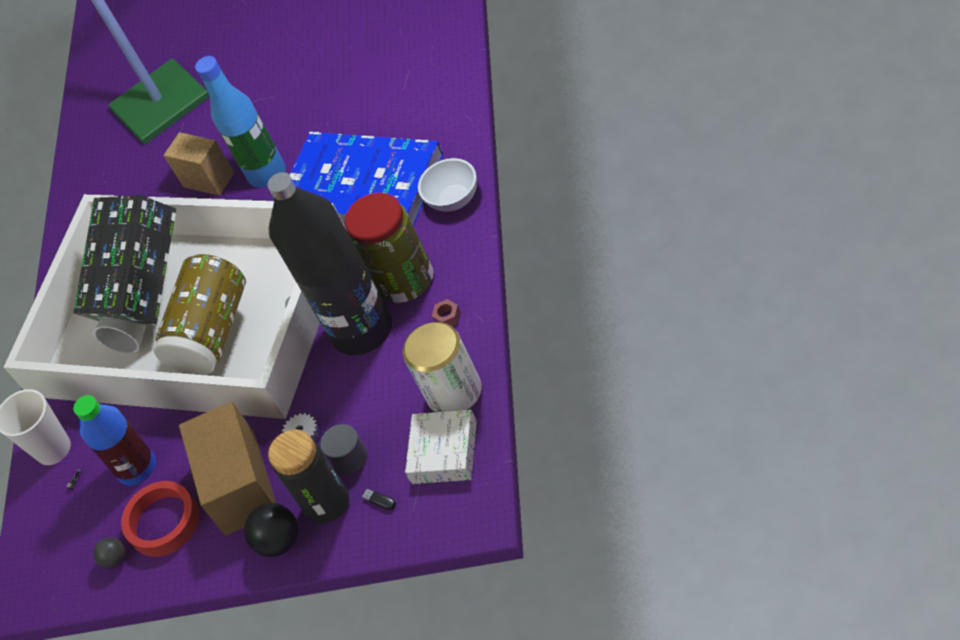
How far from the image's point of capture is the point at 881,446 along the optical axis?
3.000 metres

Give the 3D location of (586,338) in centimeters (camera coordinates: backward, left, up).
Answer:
(-330.4, -20.7, -3.6)

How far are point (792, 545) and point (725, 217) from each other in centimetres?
74.5

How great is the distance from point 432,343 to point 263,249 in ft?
1.381

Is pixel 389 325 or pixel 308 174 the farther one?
pixel 308 174

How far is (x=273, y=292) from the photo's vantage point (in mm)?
2361

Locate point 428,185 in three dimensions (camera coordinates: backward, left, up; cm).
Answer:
(-237.7, 7.2, 18.8)

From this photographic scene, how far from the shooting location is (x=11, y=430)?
226.2 centimetres

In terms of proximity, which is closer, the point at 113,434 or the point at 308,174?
the point at 113,434

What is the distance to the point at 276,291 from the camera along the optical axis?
2361 mm

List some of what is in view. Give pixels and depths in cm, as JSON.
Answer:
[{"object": "box", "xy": [199, 163], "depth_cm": 244.5}, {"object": "plug", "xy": [379, 499], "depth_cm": 210.8}]

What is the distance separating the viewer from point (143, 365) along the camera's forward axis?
2347 mm

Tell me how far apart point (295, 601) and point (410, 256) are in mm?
1114

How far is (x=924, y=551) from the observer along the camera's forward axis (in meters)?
2.865

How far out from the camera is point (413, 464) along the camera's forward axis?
6.898 ft

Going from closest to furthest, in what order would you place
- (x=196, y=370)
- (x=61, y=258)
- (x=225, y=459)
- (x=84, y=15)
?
(x=225, y=459)
(x=196, y=370)
(x=61, y=258)
(x=84, y=15)

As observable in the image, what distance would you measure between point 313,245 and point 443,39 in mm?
611

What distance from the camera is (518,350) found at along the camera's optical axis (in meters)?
3.331
